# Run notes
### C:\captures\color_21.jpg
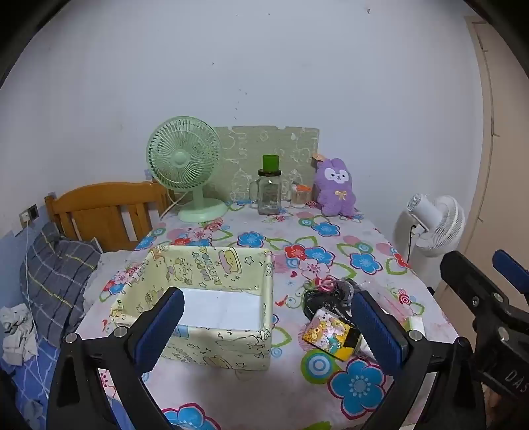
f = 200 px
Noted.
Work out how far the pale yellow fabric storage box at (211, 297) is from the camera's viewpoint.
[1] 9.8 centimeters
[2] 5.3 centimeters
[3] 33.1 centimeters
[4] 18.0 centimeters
[3] 33.1 centimeters

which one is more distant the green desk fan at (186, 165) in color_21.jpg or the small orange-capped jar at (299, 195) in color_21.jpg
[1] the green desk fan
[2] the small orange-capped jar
[2] the small orange-capped jar

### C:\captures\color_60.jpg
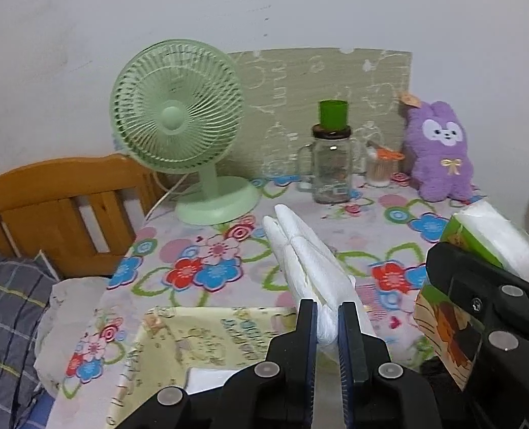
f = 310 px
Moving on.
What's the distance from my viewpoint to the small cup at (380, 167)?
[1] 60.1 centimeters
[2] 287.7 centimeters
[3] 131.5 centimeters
[1] 60.1 centimeters

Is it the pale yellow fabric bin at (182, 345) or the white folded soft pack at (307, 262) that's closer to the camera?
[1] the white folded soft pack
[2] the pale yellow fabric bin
[1] the white folded soft pack

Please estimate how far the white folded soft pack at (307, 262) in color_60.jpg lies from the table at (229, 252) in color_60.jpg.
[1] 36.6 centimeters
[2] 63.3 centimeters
[1] 36.6 centimeters

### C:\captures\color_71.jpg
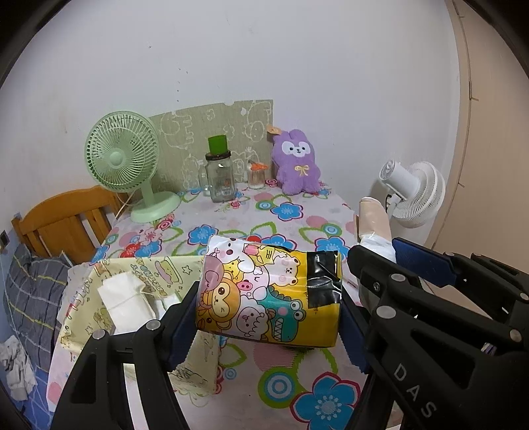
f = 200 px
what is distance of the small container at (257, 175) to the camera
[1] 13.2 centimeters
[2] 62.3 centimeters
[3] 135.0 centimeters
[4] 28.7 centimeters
[2] 62.3 centimeters

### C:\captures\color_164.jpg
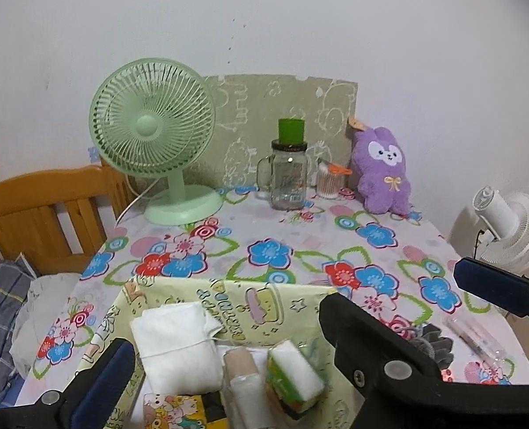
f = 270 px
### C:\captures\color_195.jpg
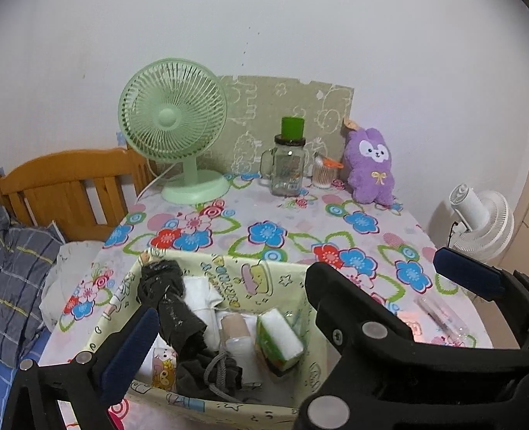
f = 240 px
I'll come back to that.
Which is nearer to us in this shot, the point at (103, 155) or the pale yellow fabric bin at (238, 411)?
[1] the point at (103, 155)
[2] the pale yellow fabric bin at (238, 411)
[2] the pale yellow fabric bin at (238, 411)

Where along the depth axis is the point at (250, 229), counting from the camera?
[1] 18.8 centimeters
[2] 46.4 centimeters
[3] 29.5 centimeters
[2] 46.4 centimeters

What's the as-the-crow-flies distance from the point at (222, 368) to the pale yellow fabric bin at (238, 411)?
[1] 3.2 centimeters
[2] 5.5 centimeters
[2] 5.5 centimeters

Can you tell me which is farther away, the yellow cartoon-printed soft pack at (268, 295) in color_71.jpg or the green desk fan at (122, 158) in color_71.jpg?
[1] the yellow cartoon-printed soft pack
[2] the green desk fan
[2] the green desk fan

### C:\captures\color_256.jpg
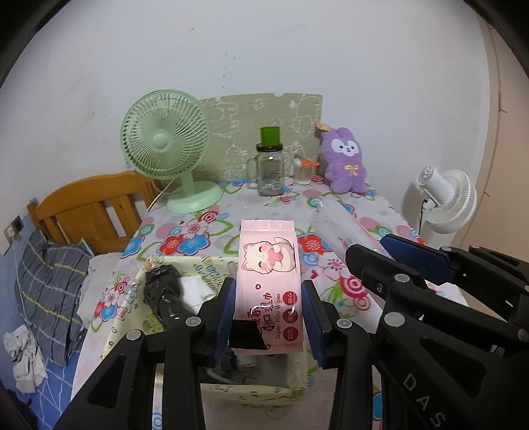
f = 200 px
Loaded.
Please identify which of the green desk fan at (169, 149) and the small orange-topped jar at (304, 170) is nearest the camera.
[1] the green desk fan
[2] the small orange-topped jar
[1] the green desk fan

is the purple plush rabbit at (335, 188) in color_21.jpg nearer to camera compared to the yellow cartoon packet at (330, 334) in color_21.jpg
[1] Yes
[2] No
[2] No

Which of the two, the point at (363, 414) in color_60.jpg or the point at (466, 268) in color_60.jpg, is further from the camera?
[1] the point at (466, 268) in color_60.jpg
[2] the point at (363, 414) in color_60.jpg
[1] the point at (466, 268) in color_60.jpg

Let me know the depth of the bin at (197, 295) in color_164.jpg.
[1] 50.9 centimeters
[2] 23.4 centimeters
[2] 23.4 centimeters

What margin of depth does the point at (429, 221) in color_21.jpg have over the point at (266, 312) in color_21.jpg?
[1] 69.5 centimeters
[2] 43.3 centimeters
[2] 43.3 centimeters

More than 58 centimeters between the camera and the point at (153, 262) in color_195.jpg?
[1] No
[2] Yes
[1] No

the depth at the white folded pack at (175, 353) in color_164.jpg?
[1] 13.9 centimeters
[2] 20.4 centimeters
[2] 20.4 centimeters

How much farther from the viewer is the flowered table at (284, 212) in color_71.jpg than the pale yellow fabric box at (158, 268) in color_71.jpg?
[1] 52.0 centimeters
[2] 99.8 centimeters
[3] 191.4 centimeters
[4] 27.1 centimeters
[4] 27.1 centimeters

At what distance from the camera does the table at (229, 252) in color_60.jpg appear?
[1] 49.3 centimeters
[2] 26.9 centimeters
[1] 49.3 centimeters

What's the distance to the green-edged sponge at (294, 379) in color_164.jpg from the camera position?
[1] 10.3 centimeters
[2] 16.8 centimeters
[2] 16.8 centimeters

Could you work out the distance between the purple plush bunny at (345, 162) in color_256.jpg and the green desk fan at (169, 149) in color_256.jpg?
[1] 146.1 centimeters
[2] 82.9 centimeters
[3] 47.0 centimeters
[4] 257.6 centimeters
[3] 47.0 centimeters

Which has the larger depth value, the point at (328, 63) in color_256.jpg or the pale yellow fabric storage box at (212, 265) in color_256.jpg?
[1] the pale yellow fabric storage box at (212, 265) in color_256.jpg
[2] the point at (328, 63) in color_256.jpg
[2] the point at (328, 63) in color_256.jpg

